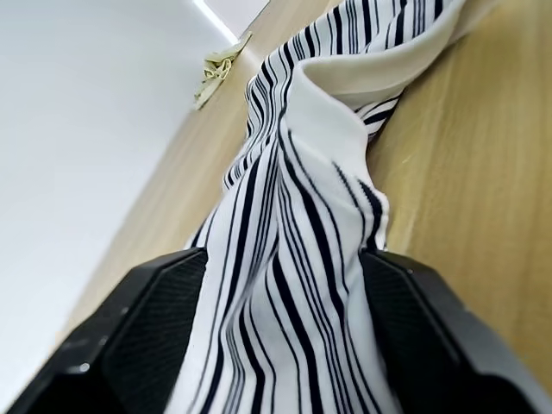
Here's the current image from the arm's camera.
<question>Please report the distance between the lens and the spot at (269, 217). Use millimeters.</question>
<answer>139 mm.</answer>
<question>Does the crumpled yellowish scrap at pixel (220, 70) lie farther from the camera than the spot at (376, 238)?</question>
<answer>Yep.</answer>
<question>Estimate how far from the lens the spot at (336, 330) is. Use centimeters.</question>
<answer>9.5 cm.</answer>
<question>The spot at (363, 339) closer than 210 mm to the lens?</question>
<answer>Yep.</answer>
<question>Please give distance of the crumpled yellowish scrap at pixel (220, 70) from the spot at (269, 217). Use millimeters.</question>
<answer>644 mm.</answer>
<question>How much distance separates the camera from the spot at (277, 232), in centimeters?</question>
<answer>12.4 cm.</answer>
